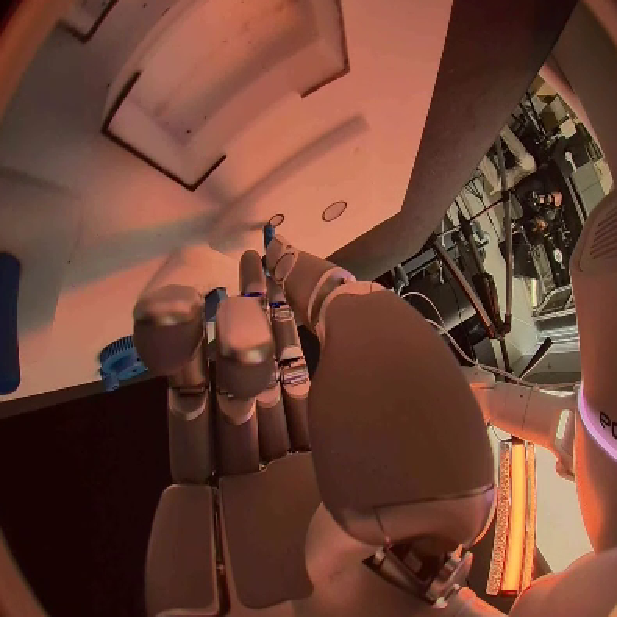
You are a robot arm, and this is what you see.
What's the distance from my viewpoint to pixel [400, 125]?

Looking through the camera, pixel [400, 125] is about 0.110 m away.

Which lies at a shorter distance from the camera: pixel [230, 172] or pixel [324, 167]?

Pixel [230, 172] and pixel [324, 167] differ in depth, and the closer of them is pixel [230, 172].

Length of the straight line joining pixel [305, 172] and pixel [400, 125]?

The 3D distance between pixel [305, 172] and pixel [400, 125] comes to 0.069 m.

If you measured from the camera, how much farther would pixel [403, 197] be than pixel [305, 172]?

The distance from the camera to pixel [403, 197] exceeds that to pixel [305, 172] by 0.098 m.

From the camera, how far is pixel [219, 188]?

The photo places pixel [219, 188] at a depth of 0.098 m.

